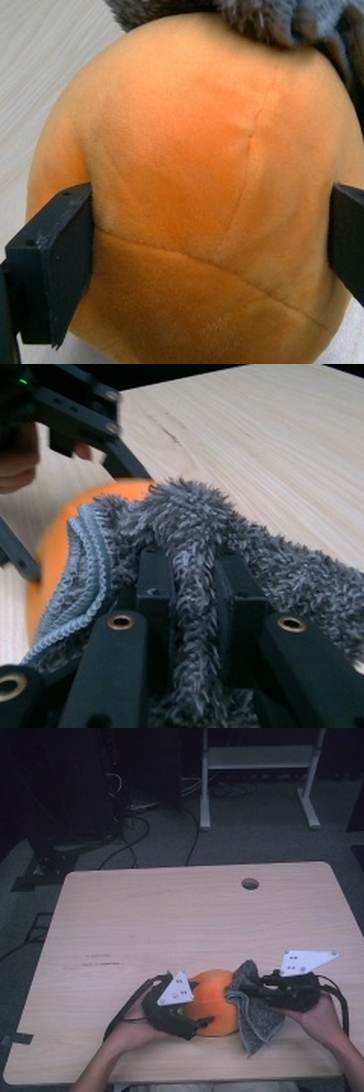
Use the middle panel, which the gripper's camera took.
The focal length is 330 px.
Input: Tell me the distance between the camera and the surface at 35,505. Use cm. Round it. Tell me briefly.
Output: 30 cm, roughly.
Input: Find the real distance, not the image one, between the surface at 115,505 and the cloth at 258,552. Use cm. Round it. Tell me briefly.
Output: 5 cm
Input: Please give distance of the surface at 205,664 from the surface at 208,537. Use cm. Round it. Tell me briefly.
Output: Close to 4 cm.
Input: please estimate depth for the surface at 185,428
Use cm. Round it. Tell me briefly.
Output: Around 42 cm.
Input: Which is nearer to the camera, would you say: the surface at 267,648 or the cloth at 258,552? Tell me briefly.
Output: The surface at 267,648, I think.
